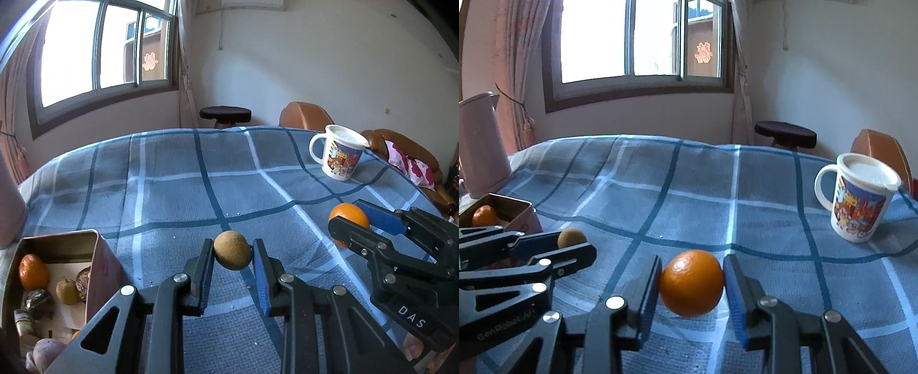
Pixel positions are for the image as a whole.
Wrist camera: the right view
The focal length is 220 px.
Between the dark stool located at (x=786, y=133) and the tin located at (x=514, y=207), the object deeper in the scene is the dark stool.
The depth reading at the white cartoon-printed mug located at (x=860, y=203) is 7.9 inches.
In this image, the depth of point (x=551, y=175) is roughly 15.0 inches.
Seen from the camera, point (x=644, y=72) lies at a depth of 59.1 inches.
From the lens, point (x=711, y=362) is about 4.5 inches away.
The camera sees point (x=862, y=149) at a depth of 40.7 inches.
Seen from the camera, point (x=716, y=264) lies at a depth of 4.4 inches.
